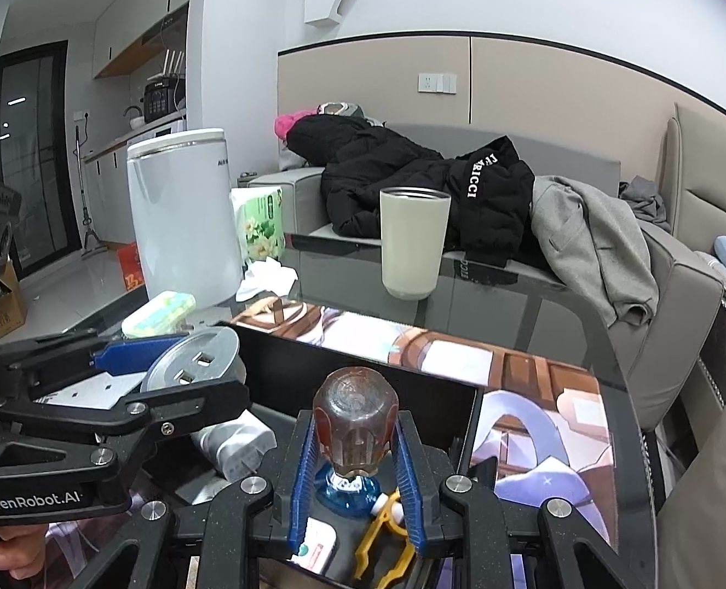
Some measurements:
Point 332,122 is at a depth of 1.112m.
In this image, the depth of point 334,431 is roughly 0.105m.
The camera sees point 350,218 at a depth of 0.902m.
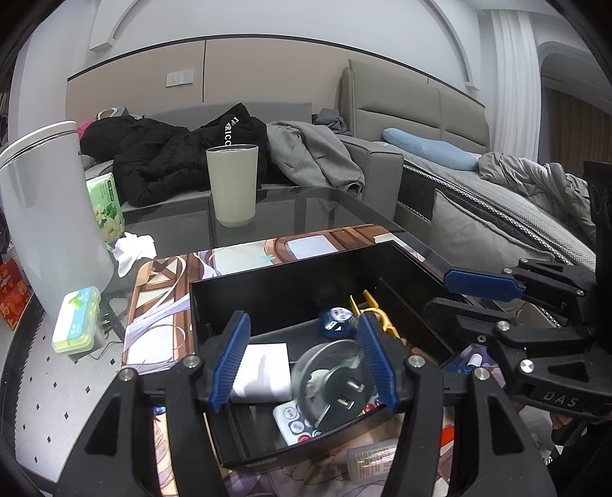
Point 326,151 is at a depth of 0.862m.
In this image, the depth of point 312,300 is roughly 0.198m.
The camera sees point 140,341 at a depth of 0.173m.
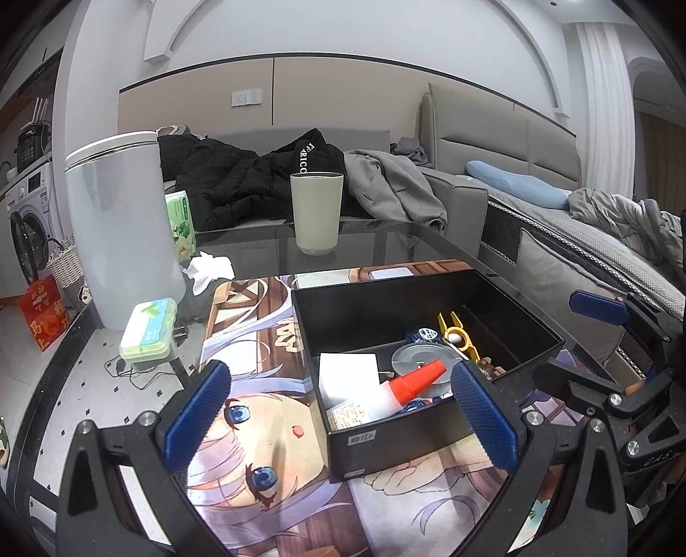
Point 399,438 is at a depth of 0.112m.
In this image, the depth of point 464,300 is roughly 0.244m.
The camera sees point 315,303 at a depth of 0.198m.
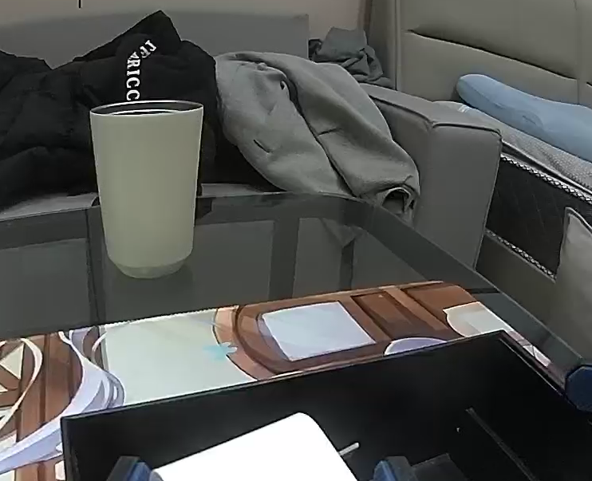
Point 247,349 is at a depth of 0.289m.
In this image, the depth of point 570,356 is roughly 0.322m.
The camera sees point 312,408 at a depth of 0.165m.
